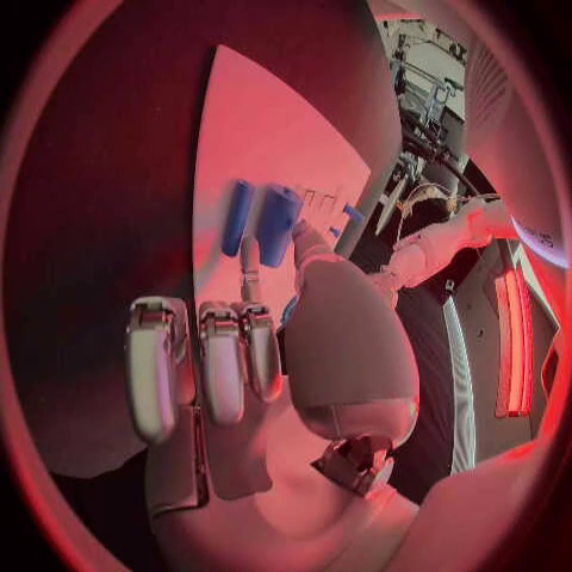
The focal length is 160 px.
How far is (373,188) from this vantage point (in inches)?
16.62

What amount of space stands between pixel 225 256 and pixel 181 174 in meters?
0.07

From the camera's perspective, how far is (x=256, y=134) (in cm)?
9.6

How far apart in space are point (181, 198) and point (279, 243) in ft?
0.29

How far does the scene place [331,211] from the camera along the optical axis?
26.3cm

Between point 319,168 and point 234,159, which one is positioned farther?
point 319,168

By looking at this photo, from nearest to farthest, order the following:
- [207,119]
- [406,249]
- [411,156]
[207,119] → [406,249] → [411,156]

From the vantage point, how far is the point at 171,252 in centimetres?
10.1

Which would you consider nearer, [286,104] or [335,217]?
[286,104]

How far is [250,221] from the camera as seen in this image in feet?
0.47

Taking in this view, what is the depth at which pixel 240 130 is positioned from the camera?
0.09 metres

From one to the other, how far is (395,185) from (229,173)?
1741mm

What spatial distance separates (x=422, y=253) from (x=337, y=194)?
29.9 cm

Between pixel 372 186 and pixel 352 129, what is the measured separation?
287 millimetres

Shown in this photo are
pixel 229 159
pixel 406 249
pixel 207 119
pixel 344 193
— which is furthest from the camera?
pixel 406 249

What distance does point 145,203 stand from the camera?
7.0 cm

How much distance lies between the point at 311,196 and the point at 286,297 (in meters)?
0.20

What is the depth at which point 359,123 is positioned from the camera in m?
0.18

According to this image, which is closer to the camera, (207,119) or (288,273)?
(207,119)

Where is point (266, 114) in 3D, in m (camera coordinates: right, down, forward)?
(-0.011, -0.099, 0.092)

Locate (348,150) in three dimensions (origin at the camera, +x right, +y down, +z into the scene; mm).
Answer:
(99, -160, 196)

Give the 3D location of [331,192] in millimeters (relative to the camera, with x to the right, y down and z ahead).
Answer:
(78, -116, 230)

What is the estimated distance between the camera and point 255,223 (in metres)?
0.15
